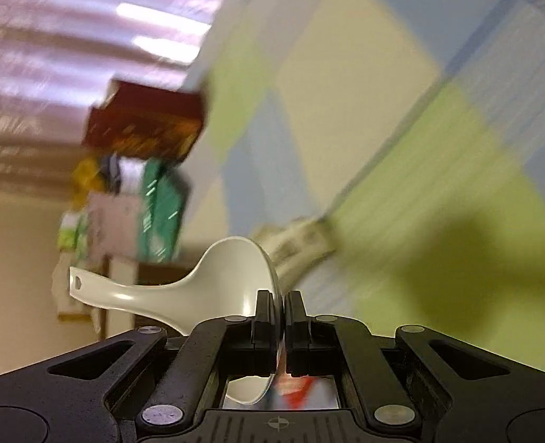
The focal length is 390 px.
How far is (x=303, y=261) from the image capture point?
11.83 inches

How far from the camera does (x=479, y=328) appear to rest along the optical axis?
0.616 feet

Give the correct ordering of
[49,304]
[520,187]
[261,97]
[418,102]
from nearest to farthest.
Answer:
1. [520,187]
2. [418,102]
3. [261,97]
4. [49,304]

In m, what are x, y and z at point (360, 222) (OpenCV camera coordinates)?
(0.063, 0.001, 0.281)

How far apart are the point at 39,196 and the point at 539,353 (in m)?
2.210

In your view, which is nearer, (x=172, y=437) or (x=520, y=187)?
(x=172, y=437)

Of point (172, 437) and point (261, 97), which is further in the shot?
point (261, 97)

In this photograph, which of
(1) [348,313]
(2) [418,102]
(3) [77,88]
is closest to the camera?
(2) [418,102]

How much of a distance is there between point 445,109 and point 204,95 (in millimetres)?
445

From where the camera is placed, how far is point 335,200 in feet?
1.004

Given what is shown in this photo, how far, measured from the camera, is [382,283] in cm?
25.6

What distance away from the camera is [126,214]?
59.72 inches

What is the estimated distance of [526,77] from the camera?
0.559ft

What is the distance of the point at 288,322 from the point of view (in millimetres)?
108

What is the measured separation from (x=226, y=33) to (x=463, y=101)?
43.7 centimetres

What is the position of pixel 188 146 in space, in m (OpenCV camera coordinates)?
(-0.129, -0.114, 0.589)

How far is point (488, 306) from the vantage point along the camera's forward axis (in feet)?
0.608

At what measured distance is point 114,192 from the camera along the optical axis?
157.5 centimetres

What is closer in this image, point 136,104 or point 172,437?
point 172,437

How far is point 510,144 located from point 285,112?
0.240 meters

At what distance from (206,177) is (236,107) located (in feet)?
0.365

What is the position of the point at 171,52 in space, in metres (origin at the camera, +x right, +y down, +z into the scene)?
(-0.410, -0.678, 1.465)

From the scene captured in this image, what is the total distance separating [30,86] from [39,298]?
39.90 inches
